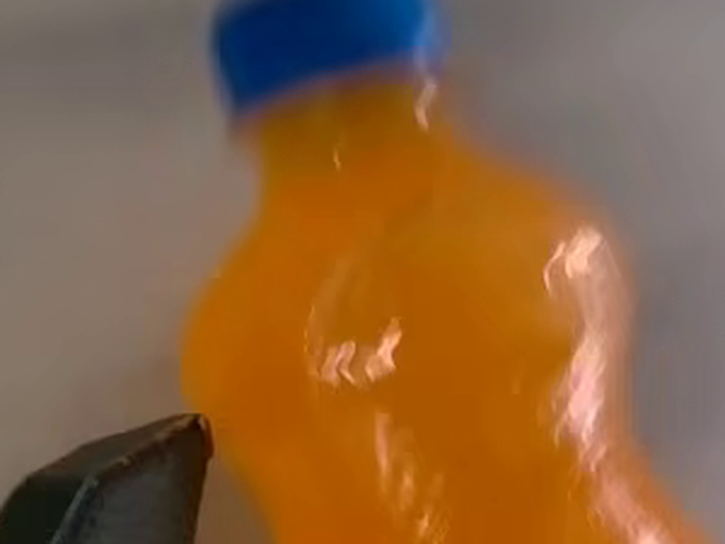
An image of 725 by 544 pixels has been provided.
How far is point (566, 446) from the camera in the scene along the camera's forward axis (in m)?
0.10

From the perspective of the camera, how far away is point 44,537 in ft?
0.23

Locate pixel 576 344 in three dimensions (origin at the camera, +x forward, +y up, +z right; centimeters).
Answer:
(10.6, -0.8, 2.4)

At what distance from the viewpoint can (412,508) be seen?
9.9cm

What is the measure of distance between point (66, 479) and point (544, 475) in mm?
50

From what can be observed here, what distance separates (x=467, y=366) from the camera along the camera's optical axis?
10.1 centimetres

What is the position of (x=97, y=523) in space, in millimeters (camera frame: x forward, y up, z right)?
(76, -20, -21)

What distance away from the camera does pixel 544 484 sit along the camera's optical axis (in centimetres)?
10.2

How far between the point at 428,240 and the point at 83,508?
4.6cm

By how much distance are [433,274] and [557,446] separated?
0.92 inches

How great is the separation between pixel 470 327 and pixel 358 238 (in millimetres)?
15

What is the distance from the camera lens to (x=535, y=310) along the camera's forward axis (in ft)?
0.34

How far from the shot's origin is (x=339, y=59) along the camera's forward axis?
0.353 ft

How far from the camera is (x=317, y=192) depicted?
0.11 m

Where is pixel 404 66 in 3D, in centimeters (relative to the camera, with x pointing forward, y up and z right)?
(11.1, 2.3, 0.5)

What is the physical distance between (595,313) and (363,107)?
0.04 meters

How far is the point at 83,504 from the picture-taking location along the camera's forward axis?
0.07 meters
